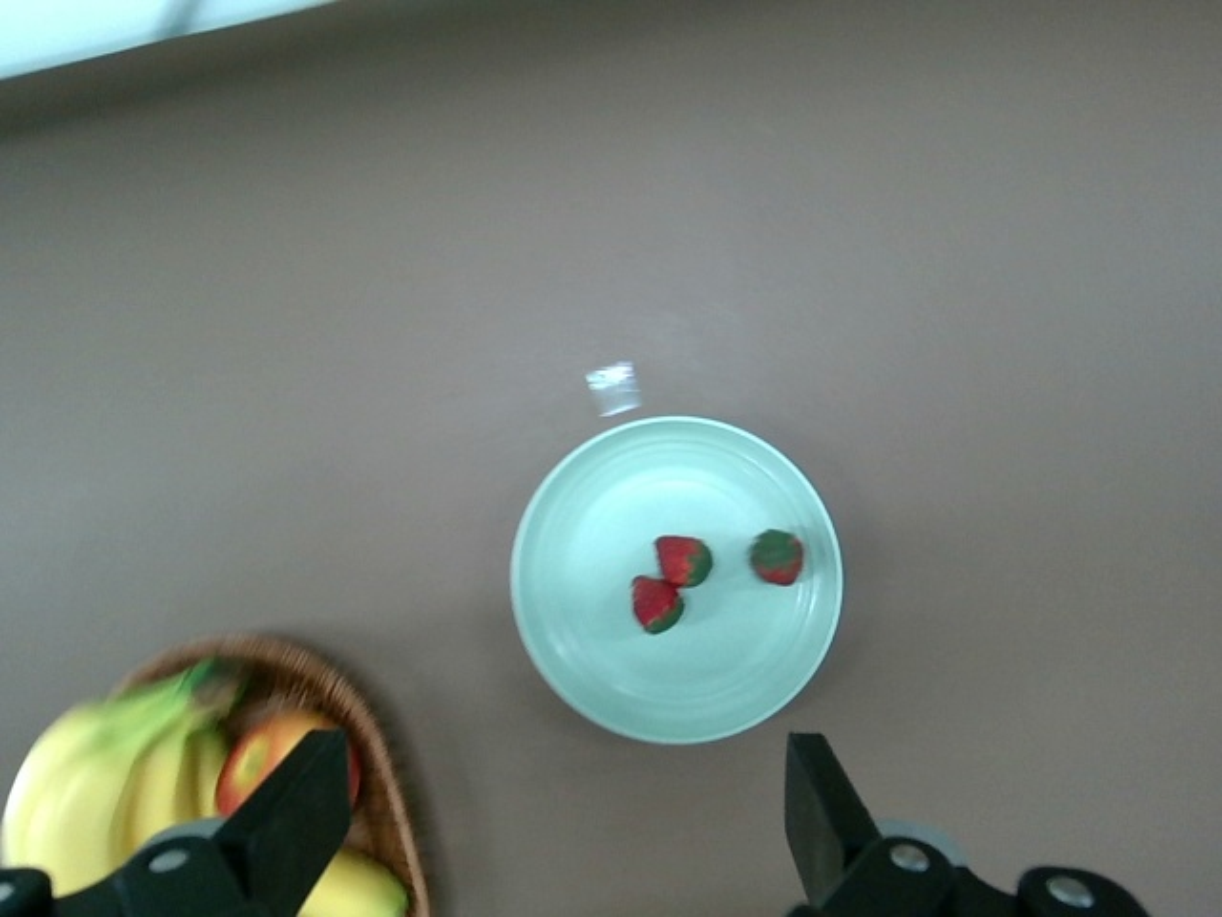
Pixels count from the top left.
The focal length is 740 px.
After applying np.flipud to the image, which would appear lower, the red-yellow apple located at x=270, y=740 or the red strawberry located at x=684, y=558? The red strawberry
In the camera's view, should the gripper head left or right to get from the red strawberry located at x=684, y=558 to the red-yellow apple located at x=270, y=740? Left
Moving your eyes upward from the bottom of the picture, which do you hit first: the red-yellow apple located at x=270, y=740 or the red strawberry located at x=684, y=558? The red-yellow apple
If a camera's view just spans the plate located at x=749, y=640, would the red strawberry located at x=684, y=558 at that same distance fit inside it too? Yes
False or true: the plate located at x=749, y=640 is not smaller than the red strawberry located at x=684, y=558 in real life? True
